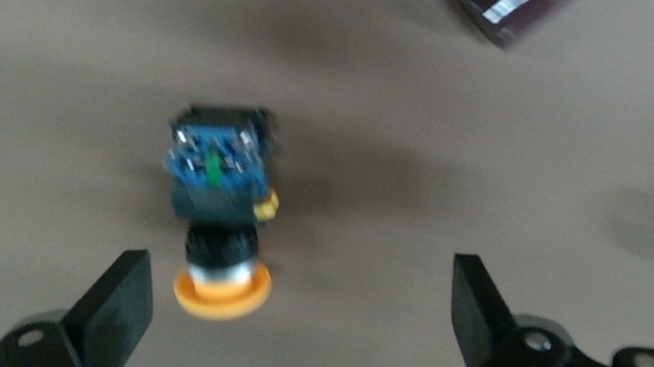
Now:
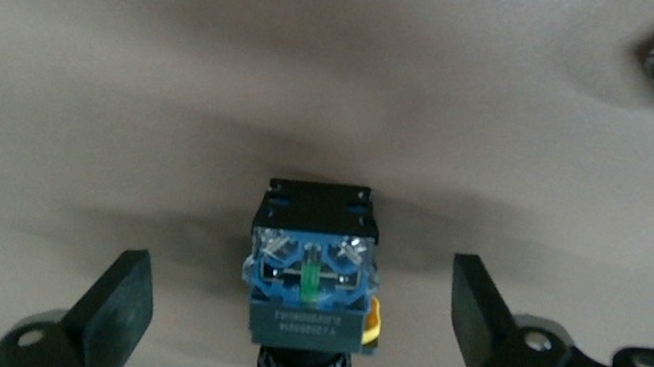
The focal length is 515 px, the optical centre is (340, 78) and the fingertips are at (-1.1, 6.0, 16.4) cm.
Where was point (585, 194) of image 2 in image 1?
[426, 105]
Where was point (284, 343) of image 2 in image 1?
[199, 219]
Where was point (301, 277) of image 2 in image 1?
[207, 167]
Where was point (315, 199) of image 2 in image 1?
[220, 113]
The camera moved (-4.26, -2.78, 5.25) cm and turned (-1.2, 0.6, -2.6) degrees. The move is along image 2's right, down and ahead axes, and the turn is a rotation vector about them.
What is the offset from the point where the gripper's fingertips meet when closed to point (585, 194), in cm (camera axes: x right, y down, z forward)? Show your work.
Same point in image 1: (426, 105)
Lens distortion: small
With the camera's turn undone = (426, 105) rotated by (1.2, -0.6, 2.6) degrees = (419, 98)
Shift in x = 419 - 585 = -166 px
Pixels from centre = 419 - 340 = 79 px
Depth = (focal length * move right - pixels from centre * move ahead) / shift = (515 * (-4.26) - 79 * 5.25) / (-166) = (-2193.9 - 414.75) / (-166) = -2608.65 / (-166) = 15.7 cm
Right of the camera = (x - centre x) * depth / focal length = (585 - 340) * 15.7 / 515 = 7.5 cm
Down from the camera = (y - centre y) * depth / focal length = (194 - 78) * 15.7 / 515 = 3.5 cm
From the fingertips = (right, down, depth) - fingertips = (7.5, 3.5, 15.7) - (-1.1, 6.0, 16.4) = (8.6, -2.5, -0.7) cm
Between the fingers? no
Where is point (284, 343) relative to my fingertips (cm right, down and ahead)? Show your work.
Same point in image 1: (199, 219)
Lens distortion: small
With the camera's turn undone = (199, 219) rotated by (1.2, -0.6, 2.6) degrees = (188, 201)
Shift in y = 201 - 343 = -142 px
Pixels from centre = 201 - 78 = 123 px
Depth = (focal length * move down - pixels from centre * move ahead) / shift = (515 * (-2.78) - 123 * 5.25) / (-142) = (-1431.7 - 645.75) / (-142) = -2077.45 / (-142) = 14.6 cm
Right of the camera = (x - centre x) * depth / focal length = (284 - 340) * 14.6 / 515 = -1.6 cm
Down from the camera = (y - centre y) * depth / focal length = (343 - 78) * 14.6 / 515 = 7.5 cm
From the fingertips = (right, down, depth) - fingertips = (-1.6, 7.5, 14.6) - (-1.1, 6.0, 16.4) = (-0.5, 1.5, -1.8) cm
Between the fingers? maybe
